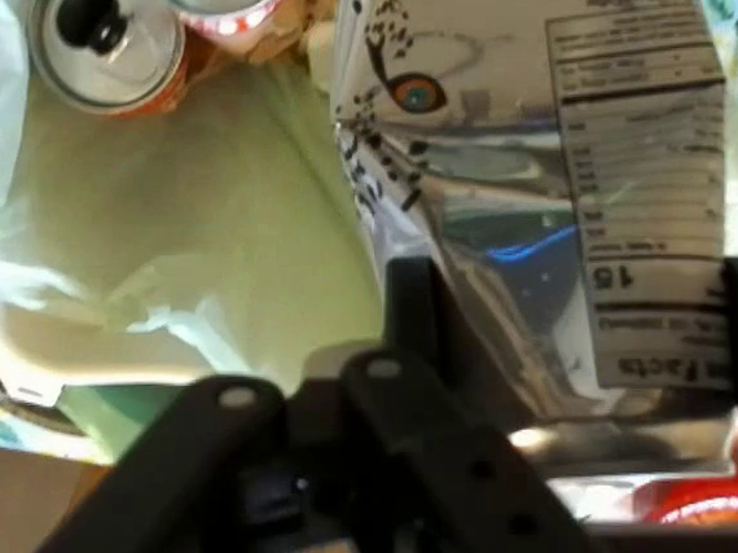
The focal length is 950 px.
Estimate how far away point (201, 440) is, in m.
0.108
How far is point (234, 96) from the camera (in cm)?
43.1
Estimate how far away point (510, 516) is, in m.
0.089
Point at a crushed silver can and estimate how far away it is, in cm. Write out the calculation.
Position in the image: (526, 65)
Edge pixels: (333, 104), (724, 98)
Apparent size = √((724 - 333)² + (104 - 98)²) = 391 px
Real size ≈ 6.7 cm
Depth = focal length · real size / apparent size = 950 · 6.7 / 391 = 16.3 cm
